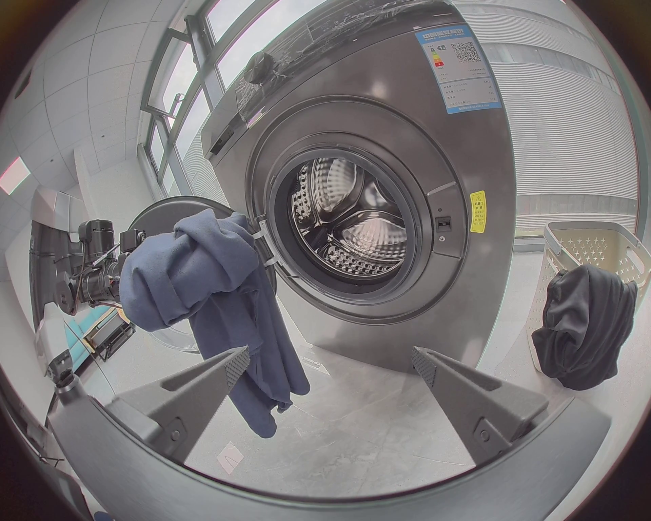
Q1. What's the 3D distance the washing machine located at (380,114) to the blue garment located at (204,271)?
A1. About 10.6 in apart.

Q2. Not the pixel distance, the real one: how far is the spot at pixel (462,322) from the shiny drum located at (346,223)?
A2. Straight line: 19.4 in.

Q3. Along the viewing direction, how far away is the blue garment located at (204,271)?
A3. About 5.8 in.

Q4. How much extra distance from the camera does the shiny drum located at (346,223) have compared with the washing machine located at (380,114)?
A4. The shiny drum located at (346,223) is farther by 18.6 in.

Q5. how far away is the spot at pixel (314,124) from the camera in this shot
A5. Roughly 9.0 in.

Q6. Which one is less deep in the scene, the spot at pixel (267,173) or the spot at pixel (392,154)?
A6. The spot at pixel (392,154) is nearer the lens.

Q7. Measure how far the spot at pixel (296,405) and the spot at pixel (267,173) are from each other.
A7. About 26.7 in apart.

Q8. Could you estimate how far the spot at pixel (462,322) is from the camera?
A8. Roughly 10.4 in.

